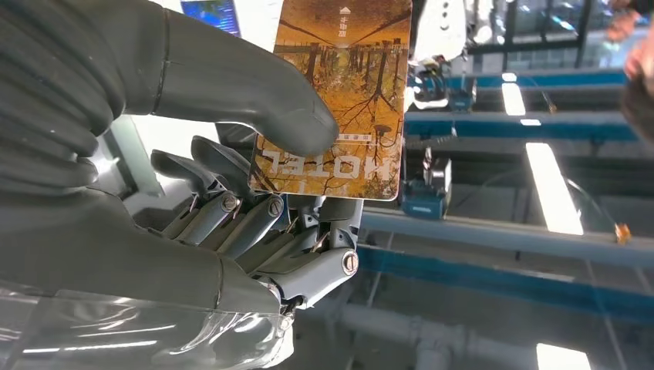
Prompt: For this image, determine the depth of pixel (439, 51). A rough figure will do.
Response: 2.11 meters

